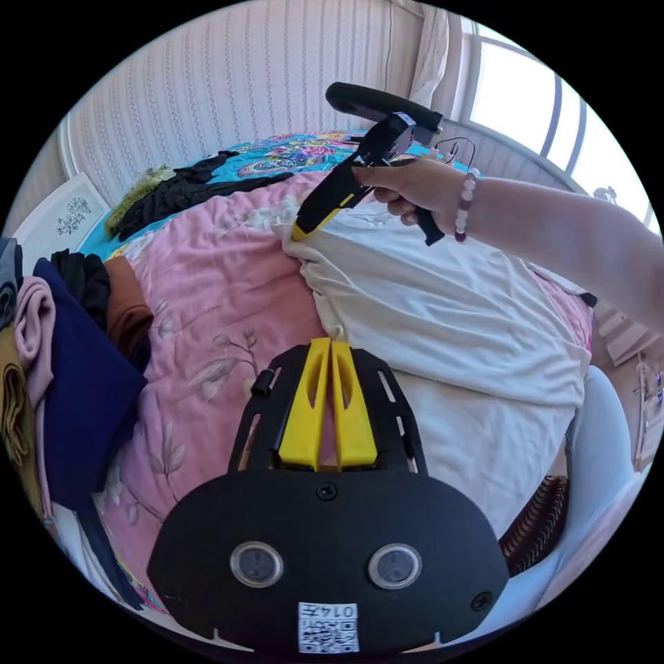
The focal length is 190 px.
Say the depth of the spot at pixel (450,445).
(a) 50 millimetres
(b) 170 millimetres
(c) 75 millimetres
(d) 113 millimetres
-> b
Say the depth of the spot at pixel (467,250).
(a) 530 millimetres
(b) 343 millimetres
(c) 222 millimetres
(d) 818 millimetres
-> b
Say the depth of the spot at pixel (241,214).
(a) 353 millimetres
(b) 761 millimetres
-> a
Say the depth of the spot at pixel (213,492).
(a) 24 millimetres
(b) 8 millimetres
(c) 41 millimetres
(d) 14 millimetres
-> c
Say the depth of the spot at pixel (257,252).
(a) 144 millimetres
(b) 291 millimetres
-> b
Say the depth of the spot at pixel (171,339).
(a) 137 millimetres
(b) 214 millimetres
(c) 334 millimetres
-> b
